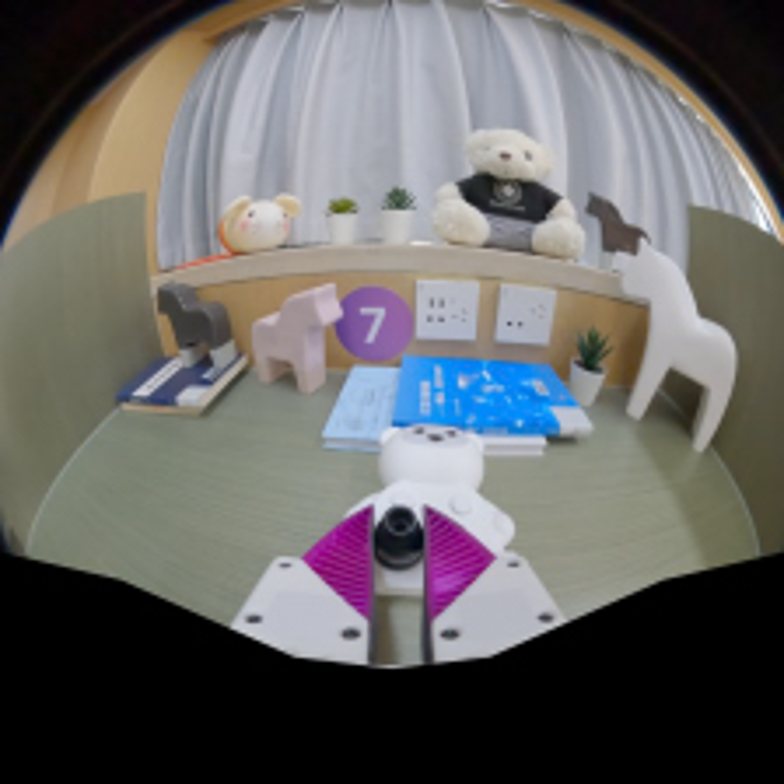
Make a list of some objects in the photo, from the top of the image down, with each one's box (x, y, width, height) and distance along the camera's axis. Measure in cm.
1. white teddy bear: [434, 130, 150, 129]; 39.4 cm
2. plush toy head: [466, 130, 87, 52]; 34.0 cm
3. small potted plant: [382, 186, 34, 59]; 43.2 cm
4. dark brown horse figurine: [584, 192, 67, 64]; 37.8 cm
5. small potted plant: [326, 196, 31, 49]; 47.6 cm
6. plush toy head: [217, 196, 84, 60]; 42.4 cm
7. dark gray horse figurine: [158, 284, 80, 84]; 39.1 cm
8. pink horse figurine: [252, 284, 91, 108]; 38.4 cm
9. small potted plant: [570, 326, 42, 80]; 36.8 cm
10. blue book: [392, 357, 200, 81]; 36.0 cm
11. dark blue book: [116, 357, 126, 49]; 39.5 cm
12. light blue booklet: [322, 364, 77, 88]; 36.9 cm
13. white bear figurine: [378, 424, 105, 66]; 22.5 cm

